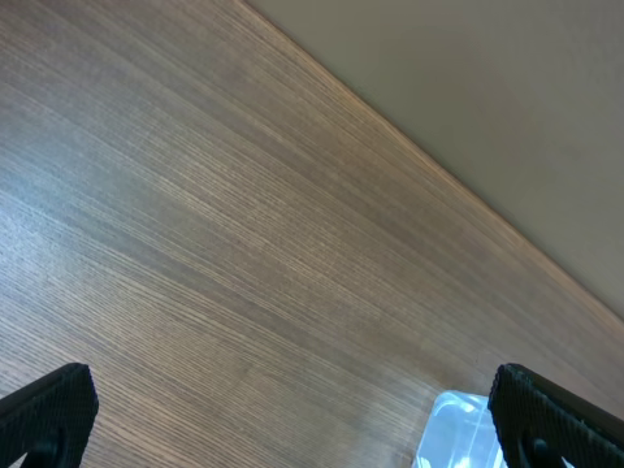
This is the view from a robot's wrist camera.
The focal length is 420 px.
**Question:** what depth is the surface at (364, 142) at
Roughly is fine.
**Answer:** around 44 centimeters

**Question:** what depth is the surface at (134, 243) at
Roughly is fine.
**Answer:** around 34 centimeters

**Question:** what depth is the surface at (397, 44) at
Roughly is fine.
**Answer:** around 37 centimeters

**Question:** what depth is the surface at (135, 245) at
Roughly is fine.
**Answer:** around 34 centimeters

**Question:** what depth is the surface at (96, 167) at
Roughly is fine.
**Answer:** around 34 centimeters

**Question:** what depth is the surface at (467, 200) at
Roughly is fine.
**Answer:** around 48 centimeters

